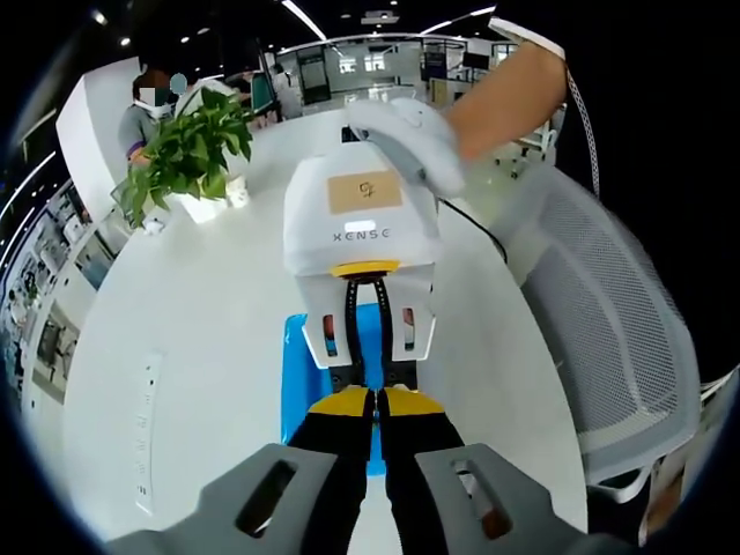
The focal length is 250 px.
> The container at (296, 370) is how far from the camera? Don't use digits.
twenty-four centimetres
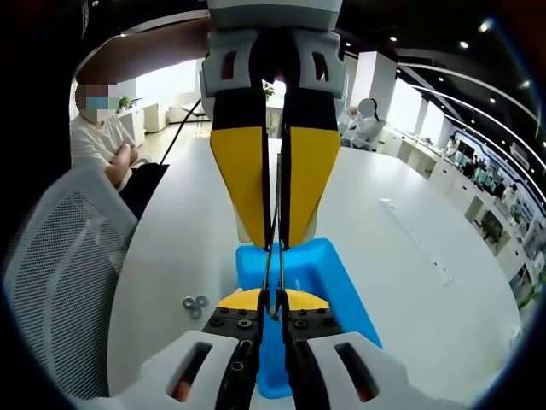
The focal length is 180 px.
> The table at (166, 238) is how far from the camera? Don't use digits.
twenty-five centimetres
